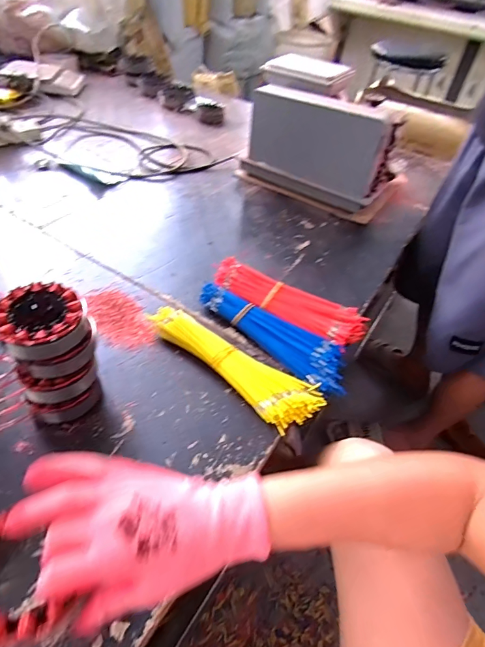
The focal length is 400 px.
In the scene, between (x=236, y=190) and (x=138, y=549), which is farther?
(x=236, y=190)

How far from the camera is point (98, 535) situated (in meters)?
0.26

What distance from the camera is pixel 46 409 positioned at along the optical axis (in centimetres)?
45.9

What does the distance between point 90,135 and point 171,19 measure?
3.623ft

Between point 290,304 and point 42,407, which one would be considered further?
point 290,304

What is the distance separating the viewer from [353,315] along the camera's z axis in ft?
2.00

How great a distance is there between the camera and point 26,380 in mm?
438

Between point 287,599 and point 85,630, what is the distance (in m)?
0.72

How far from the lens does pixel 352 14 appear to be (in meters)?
2.25

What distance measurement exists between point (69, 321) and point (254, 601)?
2.475 feet

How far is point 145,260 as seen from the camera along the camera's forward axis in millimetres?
723

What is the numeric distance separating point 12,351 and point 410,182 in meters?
0.94

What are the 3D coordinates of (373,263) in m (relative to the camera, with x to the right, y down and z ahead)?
(0.253, -0.116, 0.758)

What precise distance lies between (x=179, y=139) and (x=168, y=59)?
36.90 inches

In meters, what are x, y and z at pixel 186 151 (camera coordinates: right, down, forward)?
(-0.143, -0.434, 0.999)

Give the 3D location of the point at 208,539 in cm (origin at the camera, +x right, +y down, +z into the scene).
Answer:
(-2.4, 14.9, 27.4)

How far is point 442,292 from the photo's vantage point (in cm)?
97.7

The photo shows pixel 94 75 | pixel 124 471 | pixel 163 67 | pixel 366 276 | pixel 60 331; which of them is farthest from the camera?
pixel 163 67

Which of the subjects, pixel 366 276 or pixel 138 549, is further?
pixel 366 276

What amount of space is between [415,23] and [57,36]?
1.76 metres

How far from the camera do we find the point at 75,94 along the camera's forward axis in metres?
1.23

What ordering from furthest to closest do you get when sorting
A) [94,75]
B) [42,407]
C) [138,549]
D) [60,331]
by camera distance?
[94,75] > [42,407] > [60,331] > [138,549]

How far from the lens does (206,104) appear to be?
122.1 cm
